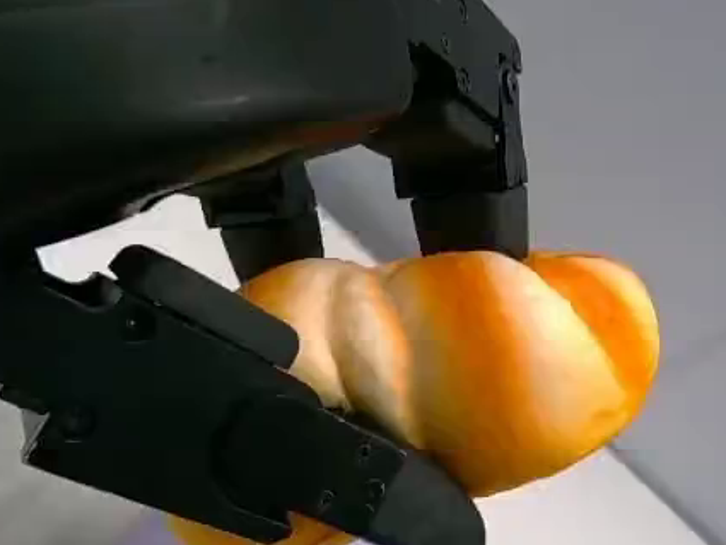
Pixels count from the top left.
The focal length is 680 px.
measured depth of the spot at pixel 573,195: 41.3 centimetres
nearer of the spot at pixel 532,52 and the spot at pixel 689,441: The spot at pixel 532,52
the spot at pixel 559,5 vs the spot at pixel 646,433 closest: The spot at pixel 559,5
Euclidean the spot at pixel 646,433–the spot at pixel 685,289: 12.0 centimetres
the spot at pixel 562,224 distance from viewpoint: 42.4 centimetres
the spot at pixel 685,289 z distance from camera: 41.2 centimetres
